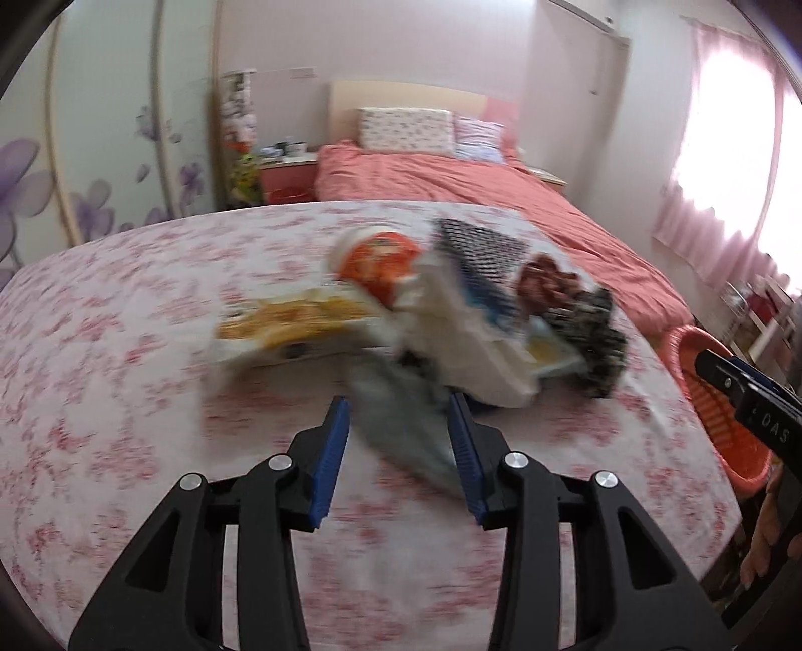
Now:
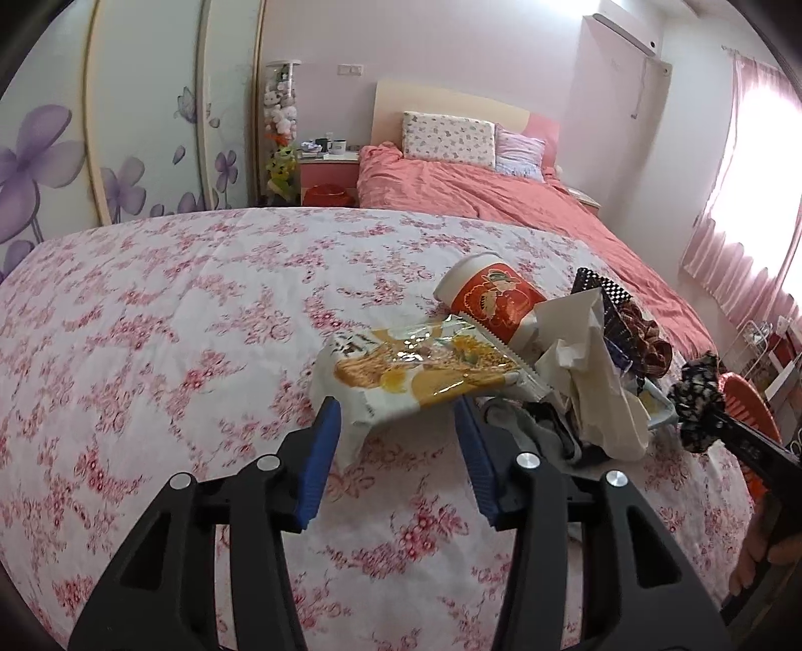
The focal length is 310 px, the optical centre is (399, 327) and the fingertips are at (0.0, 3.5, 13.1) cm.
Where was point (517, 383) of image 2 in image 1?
[366, 328]
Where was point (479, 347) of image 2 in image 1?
[349, 304]
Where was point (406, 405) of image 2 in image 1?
[254, 350]
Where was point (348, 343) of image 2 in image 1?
[237, 311]
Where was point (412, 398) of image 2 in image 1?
[260, 343]
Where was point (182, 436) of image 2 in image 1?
[120, 398]
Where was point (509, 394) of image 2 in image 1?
[365, 340]
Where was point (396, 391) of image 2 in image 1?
[252, 339]
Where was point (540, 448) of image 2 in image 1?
[397, 393]
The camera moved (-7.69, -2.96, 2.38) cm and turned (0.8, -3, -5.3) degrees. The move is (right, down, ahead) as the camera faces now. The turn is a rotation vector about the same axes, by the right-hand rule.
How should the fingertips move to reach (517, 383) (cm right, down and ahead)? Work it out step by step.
Match in image 1: (366, 328)
Lens distortion: small
Without the rotation = (366, 328) rotated by (-0.8, 3, 5.3) degrees = (382, 330)
Parallax in x = 382 - 517 = -135 px
Pixels from centre = 382 - 399 = -17 px
Depth = (focal length × move right - pixels from centre × move ahead) / parallax = (310 × (-7.69) - (-17) × 2.38) / (-135) = (-2383.9 - (-40.46)) / (-135) = -2343.44 / (-135) = 17.4 cm
Right of the camera ≈ 7.0 cm
Down from the camera ≈ 3.3 cm
From the fingertips = (right, down, depth) - fingertips = (7.0, 3.3, 17.4) - (0.0, 3.5, 13.1) = (7.0, -0.2, 4.3) cm
Would the fingertips close on that exact spot? no
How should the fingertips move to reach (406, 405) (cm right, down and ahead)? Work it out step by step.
Match in image 1: (254, 350)
Lens distortion: too large to triangulate
Estimated depth ≈ 14.1 cm
Right of the camera = (x - centre x) × depth / focal length = (406 - 399) × 14.1 / 310 = 0.3 cm
Down from the camera = (y - centre y) × depth / focal length = (405 - 327) × 14.1 / 310 = 3.5 cm
From the fingertips = (right, down, depth) - fingertips = (0.3, 3.5, 14.1) - (0.0, 3.5, 13.1) = (0.3, 0.0, 1.0) cm
Would the fingertips close on that exact spot? maybe
